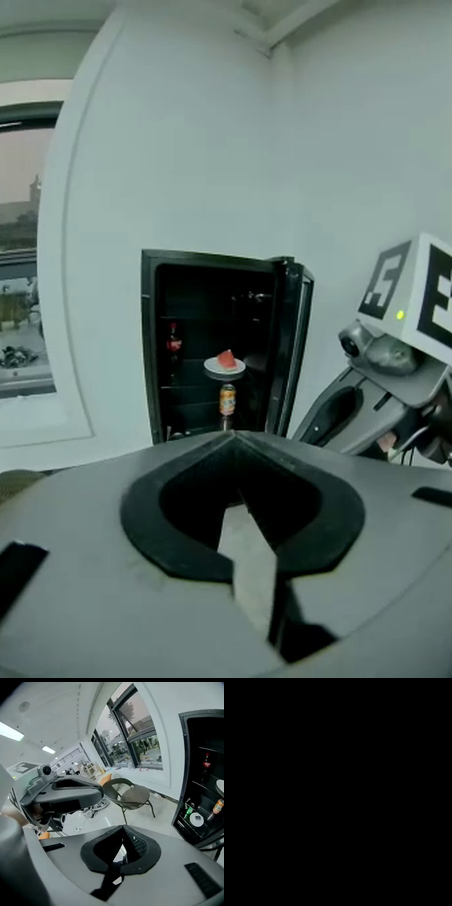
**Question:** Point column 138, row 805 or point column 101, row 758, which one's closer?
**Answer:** Point column 138, row 805

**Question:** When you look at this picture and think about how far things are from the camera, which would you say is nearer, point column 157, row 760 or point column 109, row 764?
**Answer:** Point column 157, row 760

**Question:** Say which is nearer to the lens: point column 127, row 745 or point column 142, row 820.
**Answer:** Point column 142, row 820

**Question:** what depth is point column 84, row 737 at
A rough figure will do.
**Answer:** Around 2.6 m

